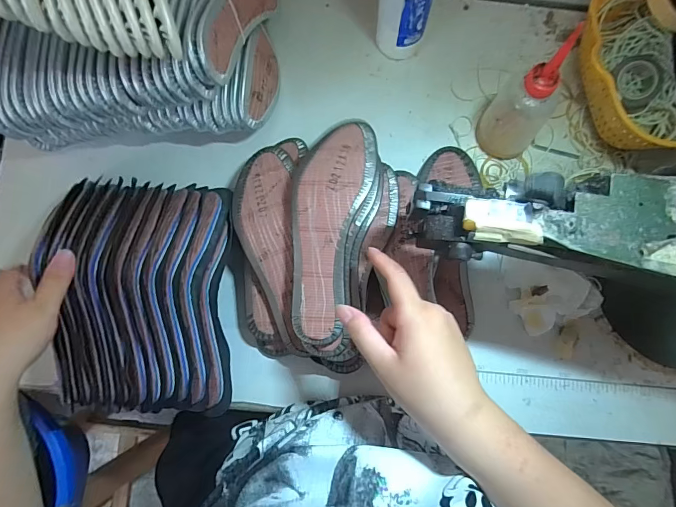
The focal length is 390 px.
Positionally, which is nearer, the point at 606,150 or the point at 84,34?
the point at 84,34

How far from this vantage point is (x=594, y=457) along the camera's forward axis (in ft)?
3.49

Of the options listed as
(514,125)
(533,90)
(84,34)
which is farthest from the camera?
(514,125)

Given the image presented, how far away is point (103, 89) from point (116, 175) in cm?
11.4

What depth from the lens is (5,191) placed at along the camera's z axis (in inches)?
18.48

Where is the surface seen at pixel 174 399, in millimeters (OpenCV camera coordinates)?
(-165, 150, 407)

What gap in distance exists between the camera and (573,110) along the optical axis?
46.0 cm

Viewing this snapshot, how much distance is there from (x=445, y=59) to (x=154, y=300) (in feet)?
1.42

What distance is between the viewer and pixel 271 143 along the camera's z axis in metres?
0.46

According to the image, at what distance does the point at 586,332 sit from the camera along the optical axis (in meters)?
0.43

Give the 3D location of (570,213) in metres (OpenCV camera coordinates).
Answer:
(0.166, -0.028, 0.266)

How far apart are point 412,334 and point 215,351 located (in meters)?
0.22

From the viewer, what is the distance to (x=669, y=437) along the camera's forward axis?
1.348 ft

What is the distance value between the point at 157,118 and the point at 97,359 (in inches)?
9.81

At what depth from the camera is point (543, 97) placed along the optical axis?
35.7 cm

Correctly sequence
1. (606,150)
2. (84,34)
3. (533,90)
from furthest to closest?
(606,150), (533,90), (84,34)

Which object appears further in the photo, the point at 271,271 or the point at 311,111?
the point at 311,111

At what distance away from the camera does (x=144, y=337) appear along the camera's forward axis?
0.41 m

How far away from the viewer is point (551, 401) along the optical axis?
0.42 m

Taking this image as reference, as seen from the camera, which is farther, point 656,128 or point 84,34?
point 656,128

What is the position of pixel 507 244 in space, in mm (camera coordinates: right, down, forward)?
(126, -6, 277)

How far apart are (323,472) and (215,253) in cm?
22.9

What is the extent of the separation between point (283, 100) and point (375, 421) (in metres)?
0.37
